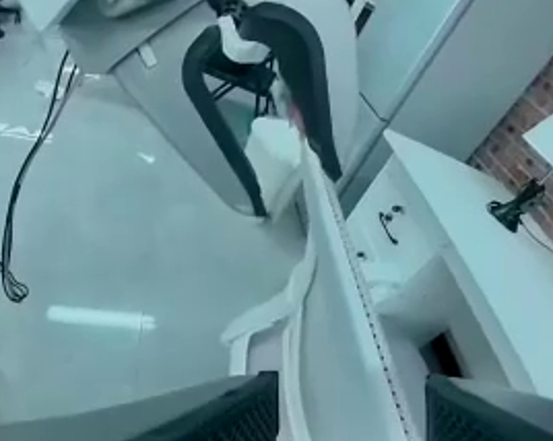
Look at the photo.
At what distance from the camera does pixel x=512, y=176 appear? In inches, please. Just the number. 41.3
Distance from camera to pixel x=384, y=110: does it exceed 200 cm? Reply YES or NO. NO.
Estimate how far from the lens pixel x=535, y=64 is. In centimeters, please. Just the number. 87.3
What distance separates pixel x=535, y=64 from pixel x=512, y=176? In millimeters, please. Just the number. 474
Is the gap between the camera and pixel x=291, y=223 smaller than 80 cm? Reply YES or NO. NO.
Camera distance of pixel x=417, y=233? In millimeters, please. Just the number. 672
